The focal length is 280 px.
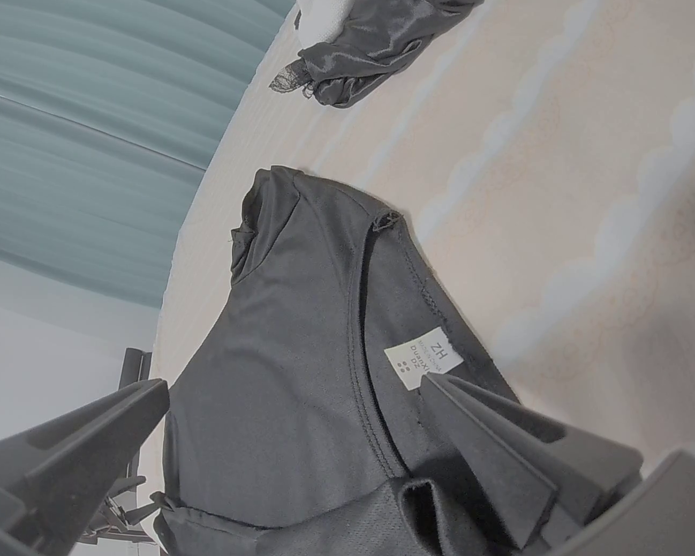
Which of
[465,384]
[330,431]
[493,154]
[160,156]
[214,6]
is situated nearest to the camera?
[465,384]

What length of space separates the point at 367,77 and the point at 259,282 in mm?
242

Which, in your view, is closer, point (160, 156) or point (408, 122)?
point (408, 122)

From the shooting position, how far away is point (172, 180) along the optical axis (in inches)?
56.68

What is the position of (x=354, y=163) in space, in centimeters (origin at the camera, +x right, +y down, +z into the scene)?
(0.8, -9.7, 22.7)

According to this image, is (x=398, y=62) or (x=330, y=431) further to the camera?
(x=398, y=62)

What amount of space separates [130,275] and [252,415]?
241.0 centimetres

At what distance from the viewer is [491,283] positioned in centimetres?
12.4

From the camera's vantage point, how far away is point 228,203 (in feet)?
1.82

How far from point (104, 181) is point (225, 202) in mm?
1479

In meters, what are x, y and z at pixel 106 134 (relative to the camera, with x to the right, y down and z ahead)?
(-1.350, -0.807, 1.065)

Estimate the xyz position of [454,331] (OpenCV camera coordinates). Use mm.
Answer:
(50, 25, 128)

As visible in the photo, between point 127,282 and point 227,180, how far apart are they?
2.10m

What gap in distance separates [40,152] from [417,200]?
2.15m

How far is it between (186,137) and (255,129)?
1101 mm

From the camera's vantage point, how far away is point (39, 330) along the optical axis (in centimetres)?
141.0

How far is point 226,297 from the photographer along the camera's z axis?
15.54 inches

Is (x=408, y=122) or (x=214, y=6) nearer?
(x=408, y=122)

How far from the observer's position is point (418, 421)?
130 millimetres

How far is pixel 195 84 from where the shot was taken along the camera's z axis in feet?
3.56

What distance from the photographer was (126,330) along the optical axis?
78.89 inches

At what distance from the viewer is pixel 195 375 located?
402mm

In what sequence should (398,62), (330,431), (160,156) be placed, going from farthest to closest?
1. (160,156)
2. (398,62)
3. (330,431)
